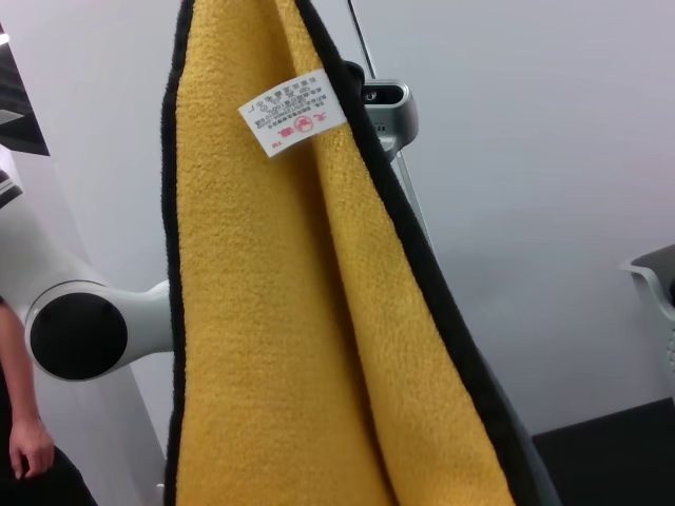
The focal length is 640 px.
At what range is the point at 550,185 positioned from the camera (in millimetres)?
708

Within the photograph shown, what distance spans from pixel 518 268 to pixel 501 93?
195 millimetres

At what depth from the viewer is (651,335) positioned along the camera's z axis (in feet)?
2.333

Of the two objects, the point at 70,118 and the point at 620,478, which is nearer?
the point at 620,478

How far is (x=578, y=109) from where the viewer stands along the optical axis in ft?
2.300

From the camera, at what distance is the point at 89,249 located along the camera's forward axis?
75.6cm

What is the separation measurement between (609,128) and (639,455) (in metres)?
0.340

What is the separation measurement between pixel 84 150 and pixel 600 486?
65.1 cm

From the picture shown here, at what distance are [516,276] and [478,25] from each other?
0.279 meters

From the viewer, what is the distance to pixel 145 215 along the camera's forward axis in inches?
29.40

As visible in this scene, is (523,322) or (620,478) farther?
(523,322)

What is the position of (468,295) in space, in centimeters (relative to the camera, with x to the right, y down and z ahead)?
(14.1, 4.6, 72.4)

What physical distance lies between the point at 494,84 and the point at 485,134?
0.054 m

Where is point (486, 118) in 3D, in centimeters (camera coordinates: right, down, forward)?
(15.7, -15.1, 71.0)

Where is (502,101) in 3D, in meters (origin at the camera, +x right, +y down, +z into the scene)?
(0.174, -0.169, 0.707)

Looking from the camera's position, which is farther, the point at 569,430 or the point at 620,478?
the point at 569,430

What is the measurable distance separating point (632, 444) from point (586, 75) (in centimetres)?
38.7

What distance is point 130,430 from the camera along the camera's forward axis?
247.5 cm

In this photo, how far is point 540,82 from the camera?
2.305 feet

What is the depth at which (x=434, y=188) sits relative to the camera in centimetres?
71.9

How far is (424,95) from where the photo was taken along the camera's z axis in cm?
71.3
